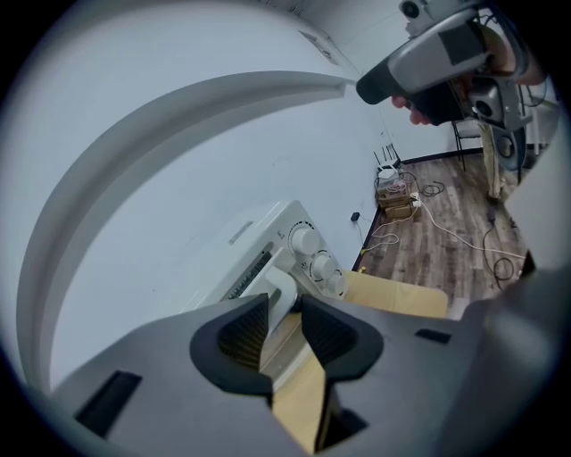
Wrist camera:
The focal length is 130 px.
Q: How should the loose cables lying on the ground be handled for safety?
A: Coil them up and move them out of the walkway so nobody trips.
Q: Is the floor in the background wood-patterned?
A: Yes, it is.
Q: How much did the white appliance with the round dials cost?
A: The photo can't tell.
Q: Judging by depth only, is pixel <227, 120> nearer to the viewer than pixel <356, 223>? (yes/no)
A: Yes
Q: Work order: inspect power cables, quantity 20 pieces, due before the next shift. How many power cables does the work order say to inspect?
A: The work order says to inspect 20 pieces.
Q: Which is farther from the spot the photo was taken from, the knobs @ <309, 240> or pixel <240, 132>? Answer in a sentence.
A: Pixel <240, 132>, it's more distant.
